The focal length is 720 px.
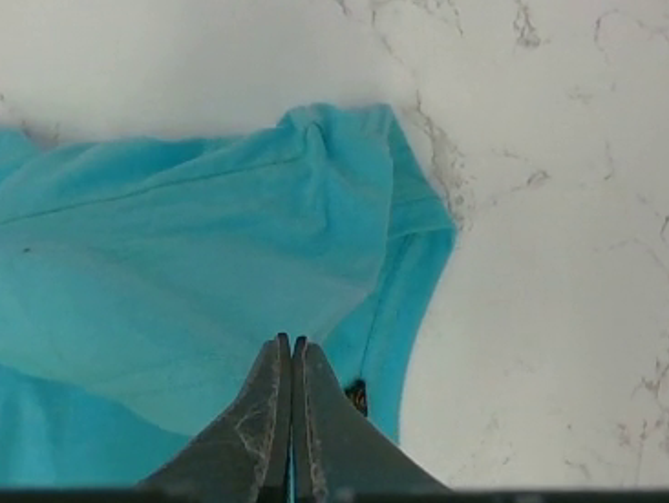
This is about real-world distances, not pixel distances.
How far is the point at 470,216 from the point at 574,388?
10.1cm

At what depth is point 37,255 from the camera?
294mm

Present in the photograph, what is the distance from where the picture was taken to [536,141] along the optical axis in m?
0.370

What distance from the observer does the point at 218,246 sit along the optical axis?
1.054 feet

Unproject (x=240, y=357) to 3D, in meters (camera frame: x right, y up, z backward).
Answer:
(-0.040, -0.044, -0.297)

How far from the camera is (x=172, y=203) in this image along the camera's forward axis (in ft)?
1.044

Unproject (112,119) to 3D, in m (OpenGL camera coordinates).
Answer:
(-0.109, 0.064, -0.345)

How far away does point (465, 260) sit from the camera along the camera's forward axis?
36.0cm

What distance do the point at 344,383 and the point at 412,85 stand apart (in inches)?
6.00

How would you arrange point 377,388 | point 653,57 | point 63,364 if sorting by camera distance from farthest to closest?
1. point 653,57
2. point 377,388
3. point 63,364

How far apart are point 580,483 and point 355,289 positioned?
0.153 m

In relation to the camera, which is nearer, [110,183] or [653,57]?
[110,183]

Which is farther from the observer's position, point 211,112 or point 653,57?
point 653,57

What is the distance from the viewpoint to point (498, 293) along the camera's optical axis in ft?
1.184

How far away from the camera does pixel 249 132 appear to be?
1.156 feet

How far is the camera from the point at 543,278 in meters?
0.364

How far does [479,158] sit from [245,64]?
0.126 metres

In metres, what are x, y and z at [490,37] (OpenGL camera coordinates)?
(0.080, 0.110, -0.372)

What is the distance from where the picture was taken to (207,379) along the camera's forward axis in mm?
289

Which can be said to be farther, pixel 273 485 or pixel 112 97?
pixel 112 97

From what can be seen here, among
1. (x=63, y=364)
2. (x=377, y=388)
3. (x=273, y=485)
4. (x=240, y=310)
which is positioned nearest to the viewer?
(x=273, y=485)

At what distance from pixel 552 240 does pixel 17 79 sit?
0.909ft

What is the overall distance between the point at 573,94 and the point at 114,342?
0.259 metres
